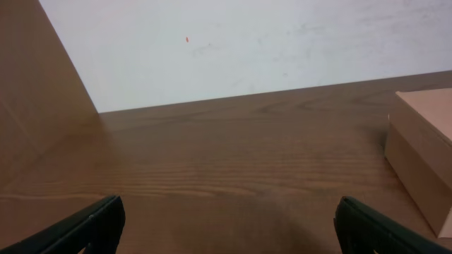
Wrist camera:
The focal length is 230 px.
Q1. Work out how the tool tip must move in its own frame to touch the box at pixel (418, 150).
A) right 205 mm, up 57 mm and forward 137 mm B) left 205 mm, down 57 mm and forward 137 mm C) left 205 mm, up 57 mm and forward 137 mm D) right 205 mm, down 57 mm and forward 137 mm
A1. D

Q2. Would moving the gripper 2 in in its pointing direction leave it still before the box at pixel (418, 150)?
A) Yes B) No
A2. A

